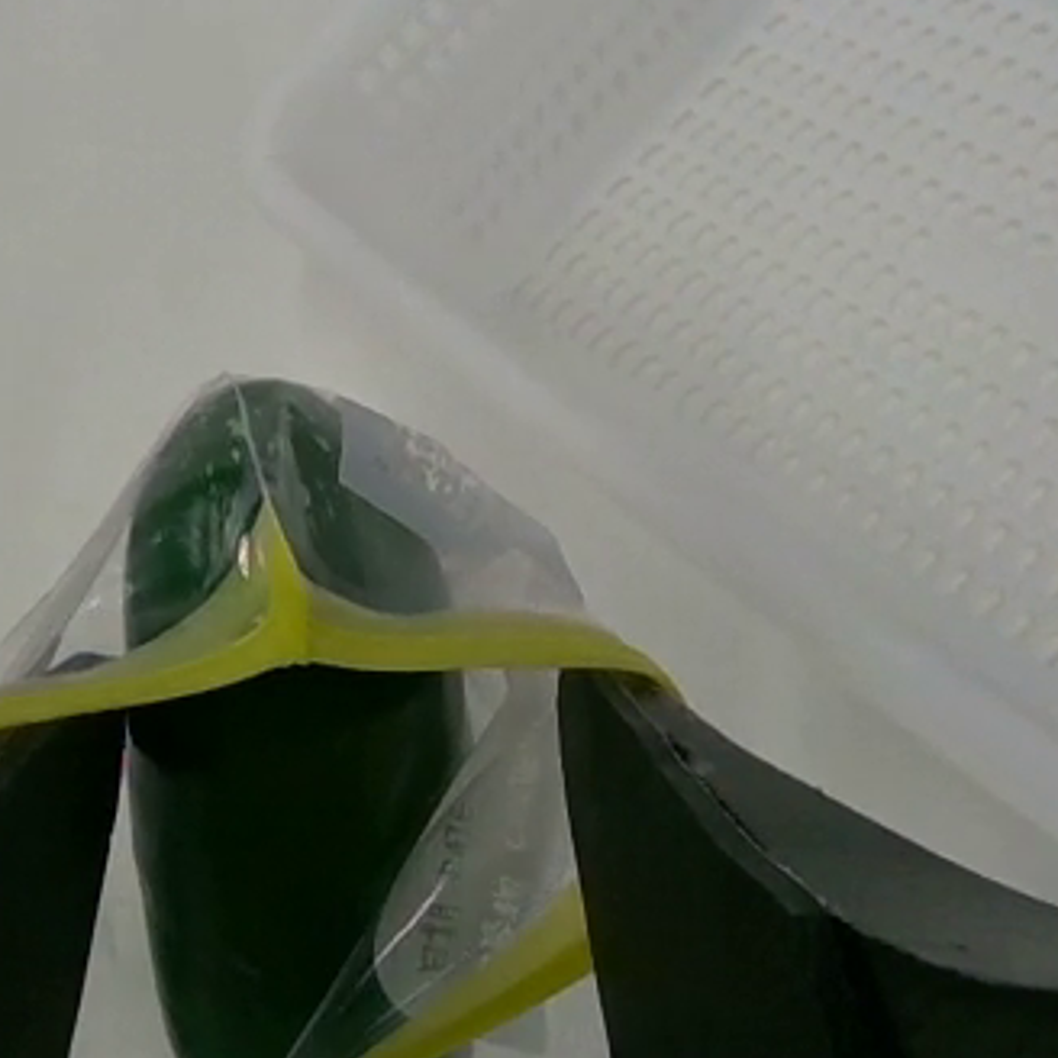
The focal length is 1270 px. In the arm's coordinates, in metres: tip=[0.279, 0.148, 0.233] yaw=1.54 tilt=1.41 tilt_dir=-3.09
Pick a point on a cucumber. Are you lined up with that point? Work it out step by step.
Cucumber: at (272, 846)
Going straight down, the gripper lands at: (332, 672)
Gap right in the picture ≈ -0.002 m
Gap up in the picture ≈ -0.023 m
Picture right, in the arm's axes = (cos(yaw), sin(yaw)) = (cos(1.54), sin(1.54)) = (0.031, 1.000)
Picture up, in the arm's axes = (-sin(yaw), cos(yaw)) = (-1.000, 0.031)
Move = gap right × picture right + gap up × picture up = -0.002 × (0.031, 1.000) + (-0.023) × (-1.000, 0.031) = (0.023, -0.003) m
Goal = tip + move = (0.279, 0.148) + (0.023, -0.003) = (0.302, 0.145) m
Distance to move = √(0.023² + (-0.003)²) = 0.023 m
Lined up (within 0.02 m)? 0.023 ≥ 0.02, so no
